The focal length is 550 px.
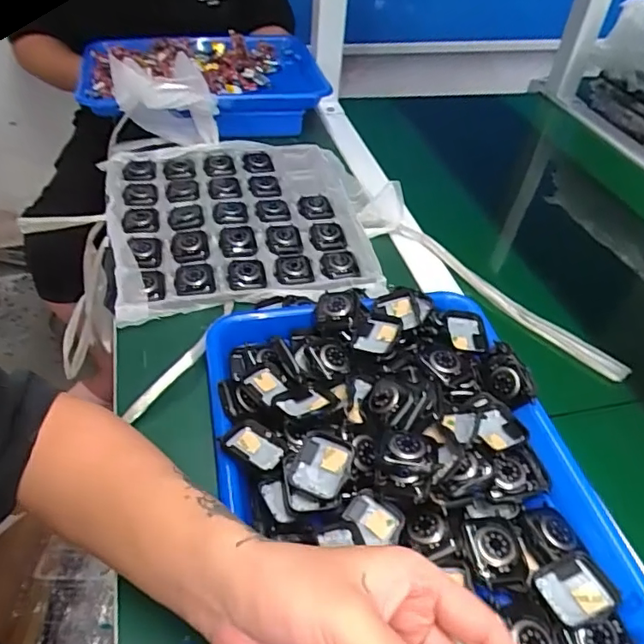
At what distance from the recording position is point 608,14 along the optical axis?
2.782 ft

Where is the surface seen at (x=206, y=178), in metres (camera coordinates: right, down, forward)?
(-0.144, -0.179, 0.683)

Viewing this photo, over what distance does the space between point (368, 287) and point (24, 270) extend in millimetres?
1399

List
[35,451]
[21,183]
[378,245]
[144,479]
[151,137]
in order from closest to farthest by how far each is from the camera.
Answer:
[144,479]
[35,451]
[378,245]
[151,137]
[21,183]

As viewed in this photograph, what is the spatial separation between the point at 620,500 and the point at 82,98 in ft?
2.596

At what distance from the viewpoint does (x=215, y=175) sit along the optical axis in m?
0.689

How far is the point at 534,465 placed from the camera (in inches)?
15.59

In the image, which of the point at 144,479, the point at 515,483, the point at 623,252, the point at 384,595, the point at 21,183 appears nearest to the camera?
the point at 384,595

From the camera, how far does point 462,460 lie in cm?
37.2

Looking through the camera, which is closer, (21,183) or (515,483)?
(515,483)

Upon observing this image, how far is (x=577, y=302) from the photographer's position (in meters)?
1.702

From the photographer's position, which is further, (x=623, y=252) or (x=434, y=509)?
(x=623, y=252)

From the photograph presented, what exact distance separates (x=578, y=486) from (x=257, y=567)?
0.256 meters

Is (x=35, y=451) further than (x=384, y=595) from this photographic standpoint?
Yes

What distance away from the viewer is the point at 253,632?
0.782 feet

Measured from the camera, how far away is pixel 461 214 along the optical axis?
1.068 metres

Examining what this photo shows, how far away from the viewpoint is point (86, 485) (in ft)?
1.035

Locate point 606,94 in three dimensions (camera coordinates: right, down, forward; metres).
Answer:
(0.471, -0.376, 0.905)

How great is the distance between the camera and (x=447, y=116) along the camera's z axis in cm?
97.5

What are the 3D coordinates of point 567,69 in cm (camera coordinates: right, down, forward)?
(40.6, -41.7, 90.4)

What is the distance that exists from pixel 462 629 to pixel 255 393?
0.226 meters

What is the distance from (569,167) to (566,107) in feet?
0.433

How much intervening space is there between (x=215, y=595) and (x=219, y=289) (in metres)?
0.322
